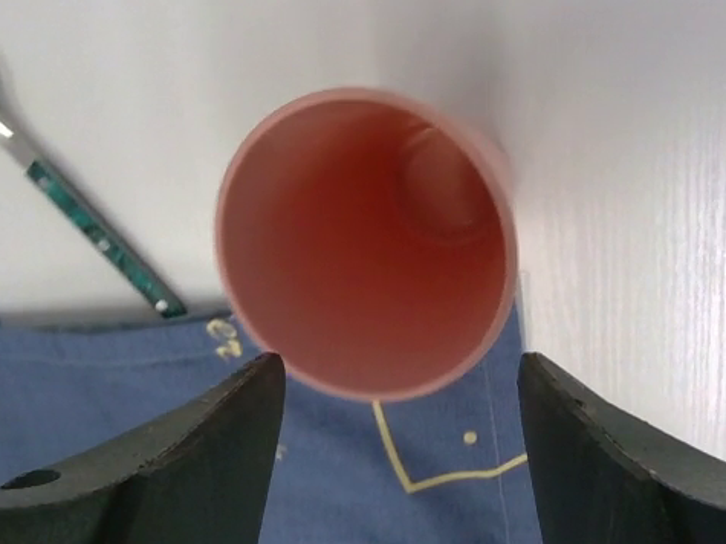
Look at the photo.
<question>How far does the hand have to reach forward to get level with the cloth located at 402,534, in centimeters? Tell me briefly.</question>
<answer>The approach-axis offset between the TCP and the cloth located at 402,534 is 2.7 centimeters.</answer>
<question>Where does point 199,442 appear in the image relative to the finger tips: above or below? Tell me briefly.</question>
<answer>In the image, point 199,442 is below the finger tips.</answer>
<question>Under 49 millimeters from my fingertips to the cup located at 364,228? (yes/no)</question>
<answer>no</answer>
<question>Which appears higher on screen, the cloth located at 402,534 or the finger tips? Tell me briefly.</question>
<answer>In the picture, the finger tips appear higher than the cloth located at 402,534.</answer>
